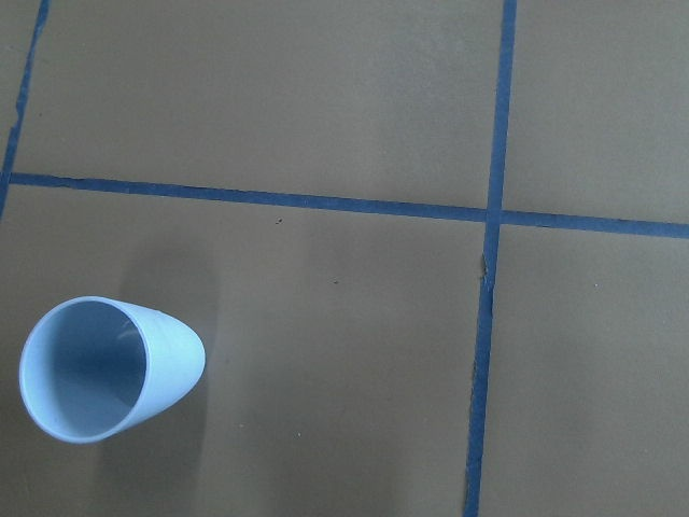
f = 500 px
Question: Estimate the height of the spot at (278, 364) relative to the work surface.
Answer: Its height is 0.0 inches.

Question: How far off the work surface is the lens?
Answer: It's 14.3 inches up.

